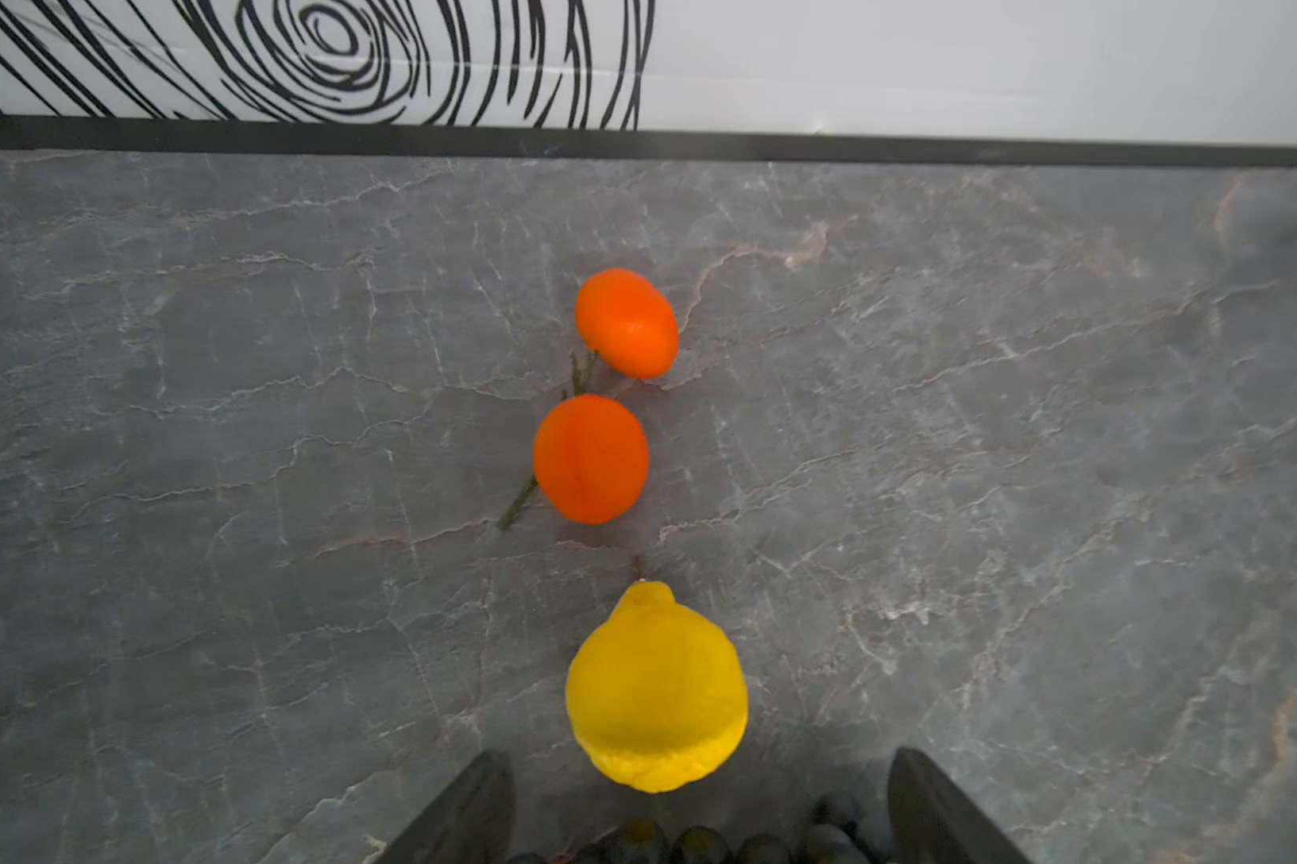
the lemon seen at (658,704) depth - 14.7 cm
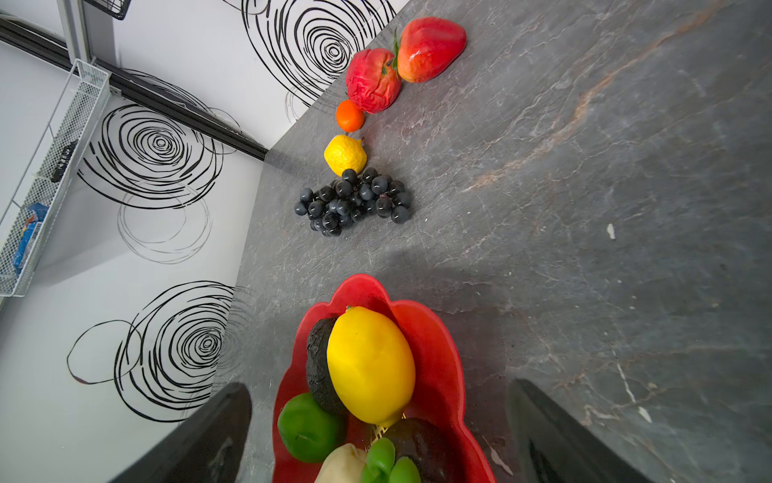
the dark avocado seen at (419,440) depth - 17.2 cm
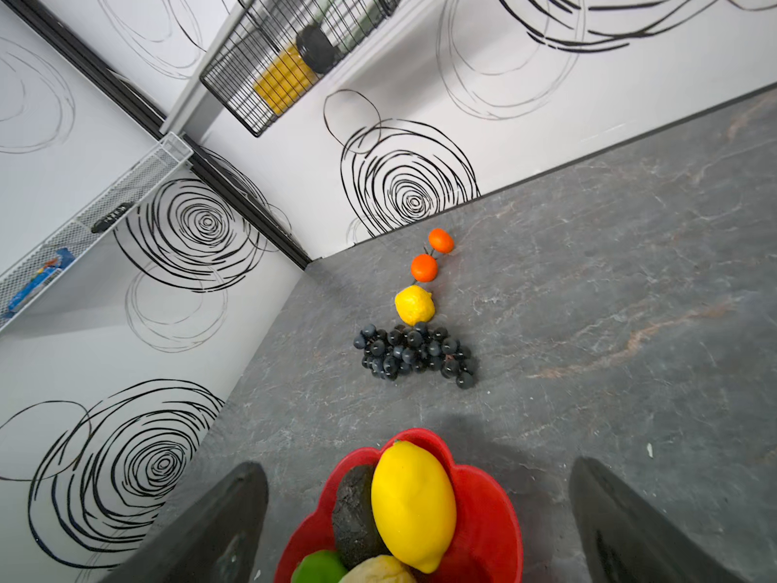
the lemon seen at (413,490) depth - 25.8 cm
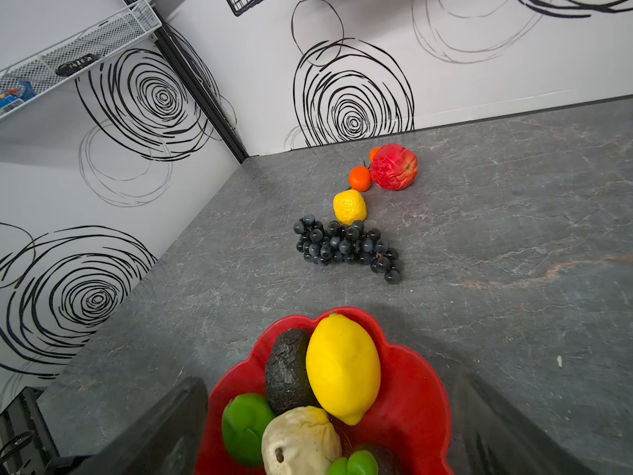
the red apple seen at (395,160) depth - 41.3 cm
